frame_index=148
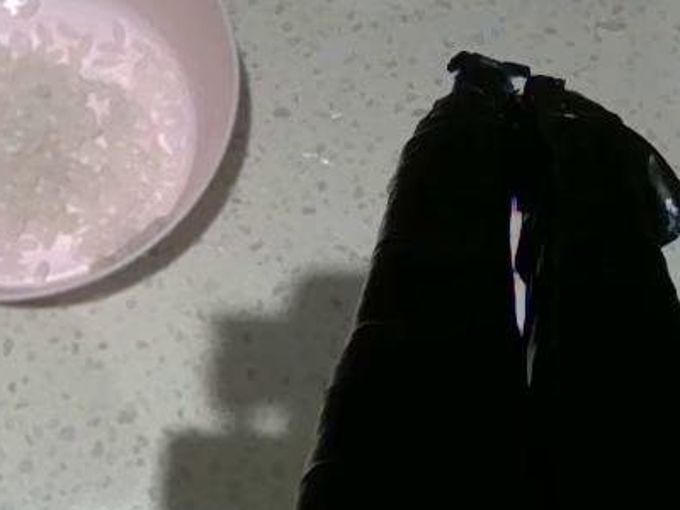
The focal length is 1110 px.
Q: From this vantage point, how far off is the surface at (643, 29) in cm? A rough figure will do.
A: 38
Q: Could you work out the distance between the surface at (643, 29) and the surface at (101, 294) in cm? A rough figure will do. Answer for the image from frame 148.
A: 21
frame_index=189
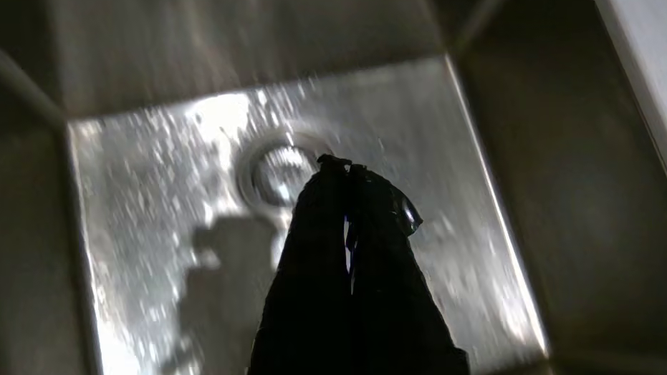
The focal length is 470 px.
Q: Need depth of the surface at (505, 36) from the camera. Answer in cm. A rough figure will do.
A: 48
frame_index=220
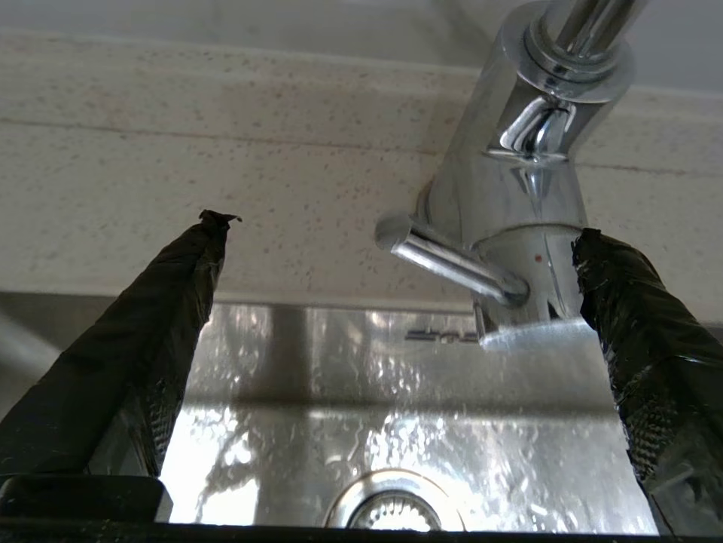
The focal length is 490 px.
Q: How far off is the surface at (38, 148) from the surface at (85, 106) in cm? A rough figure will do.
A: 3
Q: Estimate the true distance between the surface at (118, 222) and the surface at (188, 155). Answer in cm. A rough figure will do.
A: 5
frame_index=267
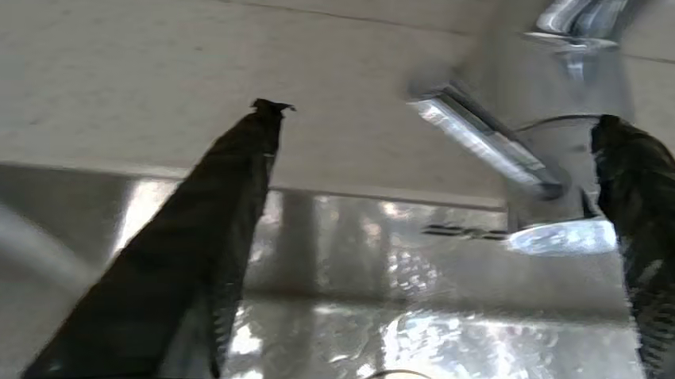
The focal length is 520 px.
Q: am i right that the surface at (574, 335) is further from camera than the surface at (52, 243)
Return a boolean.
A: True
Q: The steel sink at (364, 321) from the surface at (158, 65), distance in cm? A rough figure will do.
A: 25
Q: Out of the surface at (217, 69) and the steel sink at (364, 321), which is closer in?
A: surface at (217, 69)
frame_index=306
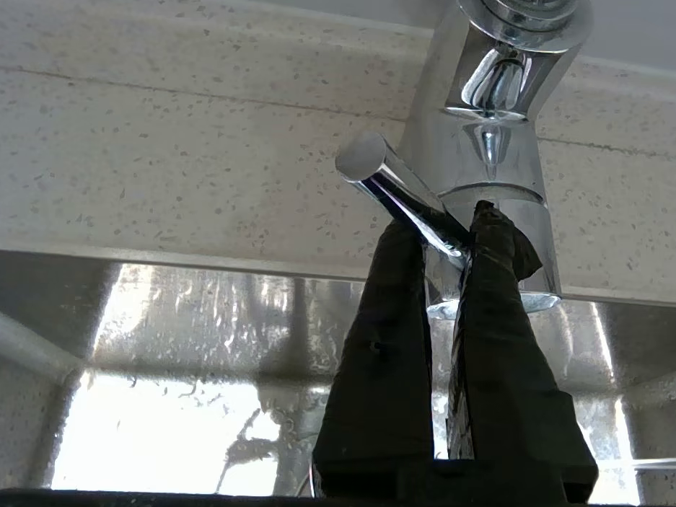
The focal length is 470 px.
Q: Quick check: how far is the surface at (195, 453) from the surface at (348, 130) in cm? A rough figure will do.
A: 28
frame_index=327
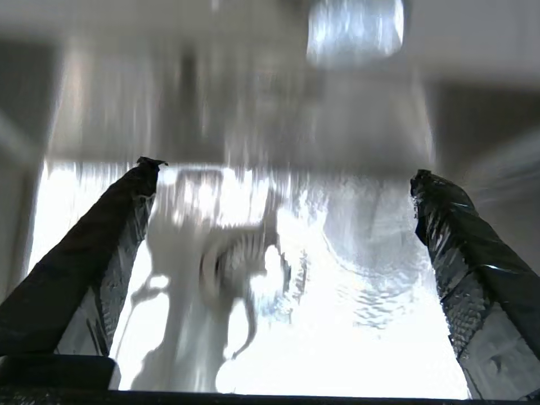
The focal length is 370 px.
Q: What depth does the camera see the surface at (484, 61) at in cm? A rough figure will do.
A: 28
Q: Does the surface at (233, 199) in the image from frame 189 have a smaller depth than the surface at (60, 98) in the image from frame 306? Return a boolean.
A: False
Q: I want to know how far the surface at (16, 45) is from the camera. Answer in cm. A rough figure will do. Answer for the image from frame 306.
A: 26
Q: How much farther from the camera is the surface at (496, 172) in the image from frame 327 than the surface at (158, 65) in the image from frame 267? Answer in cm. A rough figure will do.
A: 10
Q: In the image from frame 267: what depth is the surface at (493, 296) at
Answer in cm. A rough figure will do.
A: 37
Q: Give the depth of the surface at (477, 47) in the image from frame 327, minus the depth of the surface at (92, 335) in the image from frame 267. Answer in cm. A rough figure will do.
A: 20
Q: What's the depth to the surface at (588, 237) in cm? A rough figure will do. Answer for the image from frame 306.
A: 24
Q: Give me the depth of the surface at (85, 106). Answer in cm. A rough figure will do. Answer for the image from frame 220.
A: 26
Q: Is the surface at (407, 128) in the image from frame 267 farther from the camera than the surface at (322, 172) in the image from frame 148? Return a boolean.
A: False
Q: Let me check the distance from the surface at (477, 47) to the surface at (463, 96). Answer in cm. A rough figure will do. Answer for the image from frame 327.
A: 4
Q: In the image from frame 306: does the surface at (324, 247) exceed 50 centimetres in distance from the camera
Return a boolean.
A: False
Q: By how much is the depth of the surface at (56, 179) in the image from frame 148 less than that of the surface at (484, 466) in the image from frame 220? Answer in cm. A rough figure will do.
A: 6
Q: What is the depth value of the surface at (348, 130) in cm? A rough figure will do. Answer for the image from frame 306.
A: 26
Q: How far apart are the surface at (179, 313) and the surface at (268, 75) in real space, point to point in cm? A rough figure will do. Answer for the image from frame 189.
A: 29
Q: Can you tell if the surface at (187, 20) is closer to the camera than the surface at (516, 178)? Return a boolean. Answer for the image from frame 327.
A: True
